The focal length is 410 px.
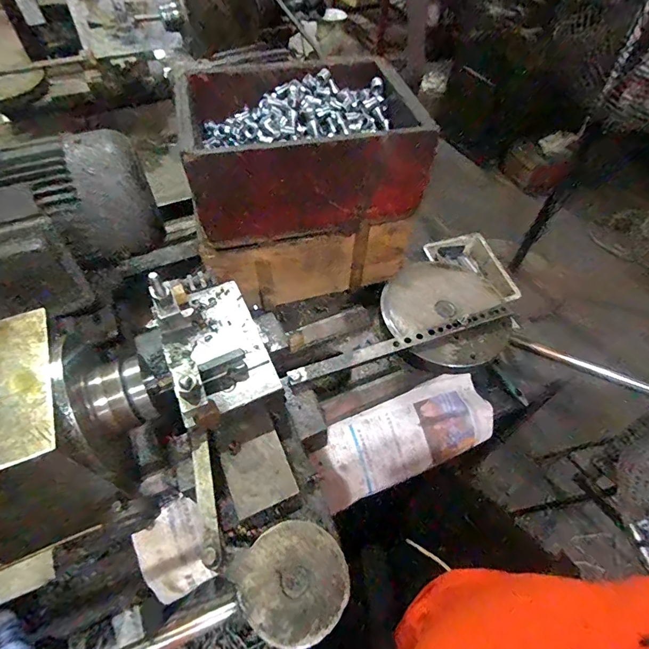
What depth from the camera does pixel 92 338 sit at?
24.30 inches

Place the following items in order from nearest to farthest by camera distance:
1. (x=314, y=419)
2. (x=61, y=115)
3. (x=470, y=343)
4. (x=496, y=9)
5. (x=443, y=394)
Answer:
(x=314, y=419), (x=470, y=343), (x=443, y=394), (x=61, y=115), (x=496, y=9)

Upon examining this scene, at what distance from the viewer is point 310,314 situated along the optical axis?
30.51 inches

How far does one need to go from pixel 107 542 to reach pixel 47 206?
46.4 cm

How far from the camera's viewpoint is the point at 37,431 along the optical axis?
33.0 cm

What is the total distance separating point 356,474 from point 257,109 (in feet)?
1.972

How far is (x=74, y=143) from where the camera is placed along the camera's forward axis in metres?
0.579

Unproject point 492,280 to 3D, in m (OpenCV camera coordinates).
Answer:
(0.338, -0.089, 0.816)

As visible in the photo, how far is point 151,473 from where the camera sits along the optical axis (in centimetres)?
48.1

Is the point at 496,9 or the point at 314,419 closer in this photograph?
the point at 314,419

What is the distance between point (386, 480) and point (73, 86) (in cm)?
120.9

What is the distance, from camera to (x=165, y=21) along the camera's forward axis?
3.429ft

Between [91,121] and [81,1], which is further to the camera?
[81,1]

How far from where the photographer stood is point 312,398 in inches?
20.25

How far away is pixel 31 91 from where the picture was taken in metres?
1.016

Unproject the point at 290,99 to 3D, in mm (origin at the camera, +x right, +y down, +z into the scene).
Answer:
(-52, -347, 626)

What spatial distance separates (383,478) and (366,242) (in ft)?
1.245

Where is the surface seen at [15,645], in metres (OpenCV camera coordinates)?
(-0.271, 0.281, 0.356)

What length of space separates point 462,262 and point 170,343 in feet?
1.982

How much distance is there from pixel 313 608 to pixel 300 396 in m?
0.223

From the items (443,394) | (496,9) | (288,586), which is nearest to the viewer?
(288,586)

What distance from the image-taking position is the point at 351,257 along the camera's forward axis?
28.12 inches

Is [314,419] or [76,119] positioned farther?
[76,119]
